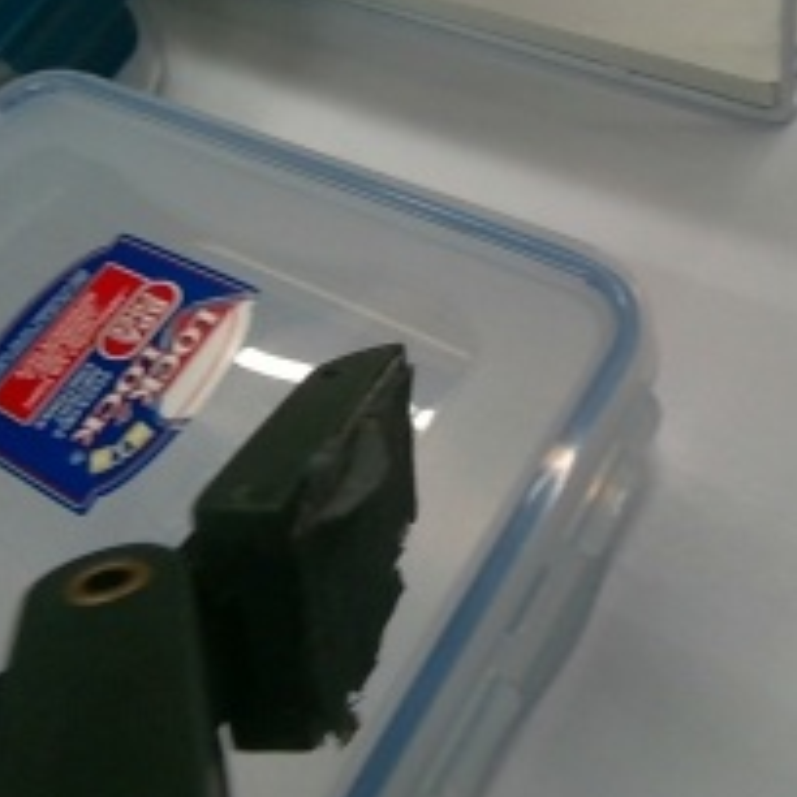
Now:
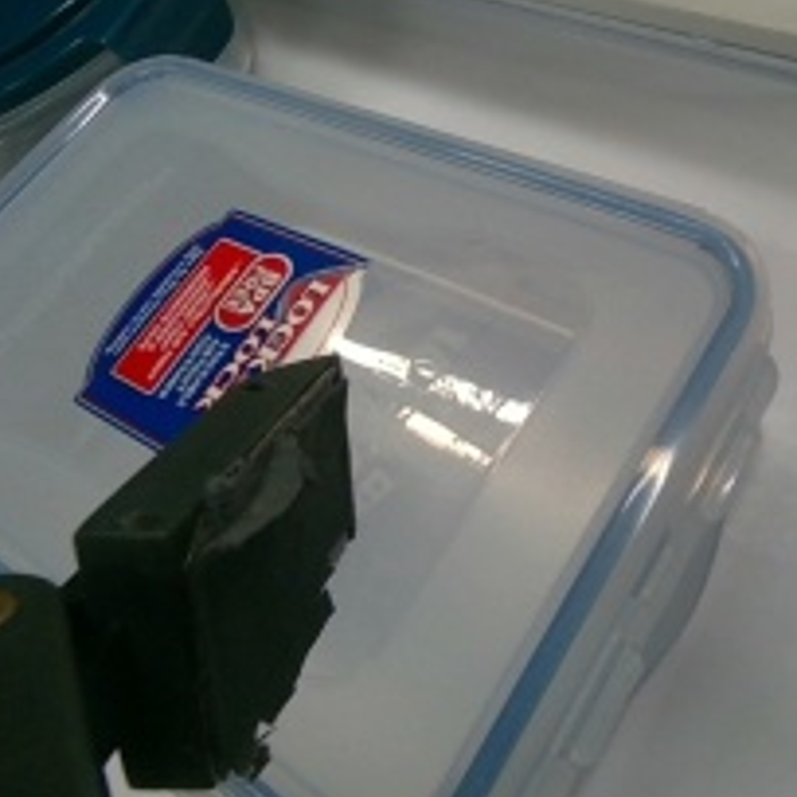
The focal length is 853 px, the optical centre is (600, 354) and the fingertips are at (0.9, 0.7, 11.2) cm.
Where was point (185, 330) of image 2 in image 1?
[66, 357]
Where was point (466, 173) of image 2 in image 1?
[366, 204]
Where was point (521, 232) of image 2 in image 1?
[415, 264]
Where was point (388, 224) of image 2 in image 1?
[282, 253]
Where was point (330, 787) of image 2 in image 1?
out of view
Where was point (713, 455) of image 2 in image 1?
[595, 487]
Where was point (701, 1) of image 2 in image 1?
[614, 31]
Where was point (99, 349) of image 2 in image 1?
out of view
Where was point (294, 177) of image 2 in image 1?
[188, 202]
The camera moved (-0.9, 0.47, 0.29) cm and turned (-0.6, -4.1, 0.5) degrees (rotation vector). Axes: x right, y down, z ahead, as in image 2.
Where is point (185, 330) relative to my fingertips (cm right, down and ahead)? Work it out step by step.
In image 1: (66, 357)
Lens distortion: small
With the camera's turn undone = (66, 357) rotated by (0.6, 4.1, -0.5) degrees = (147, 352)
Shift in x = 147 - 185 = -38 px
Pixels from centre = 147 - 600 = -453 px
Depth = (focal length × move right - pixels from centre × move ahead) / shift = (853 × (-0.9) - (-453) × 0.29) / (-38) = (-767.7 - (-131.37)) / (-38) = -636.33 / (-38) = 16.7 cm
Right of the camera = (x - centre x) × depth / focal length = (185 - 600) × 16.7 / 853 = -8.1 cm
Down from the camera = (y - centre y) × depth / focal length = (330 - 354) × 16.7 / 853 = -0.5 cm
From the fingertips = (right, down, depth) - fingertips = (-8.1, -0.5, 16.7) - (0.9, 0.7, 11.2) = (-9.0, -1.2, 5.5) cm
Between the fingers? no
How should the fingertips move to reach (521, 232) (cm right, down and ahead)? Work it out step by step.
In image 1: (415, 264)
Lens distortion: small
With the camera's turn undone = (415, 264) rotated by (0.6, 4.1, -0.5) degrees = (477, 258)
Shift in x = 477 - 521 = -44 px
Pixels from centre = 477 - 600 = -123 px
Depth = (focal length × move right - pixels from centre × move ahead) / shift = (853 × (-0.9) - (-123) × 0.29) / (-44) = (-767.7 - (-35.67)) / (-44) = -732.03 / (-44) = 16.6 cm
Right of the camera = (x - centre x) × depth / focal length = (521 - 600) × 16.6 / 853 = -1.5 cm
Down from the camera = (y - centre y) × depth / focal length = (232 - 354) × 16.6 / 853 = -2.4 cm
From the fingertips = (right, down, depth) - fingertips = (-1.5, -2.4, 16.6) - (0.9, 0.7, 11.2) = (-2.4, -3.1, 5.4) cm
Between the fingers? no
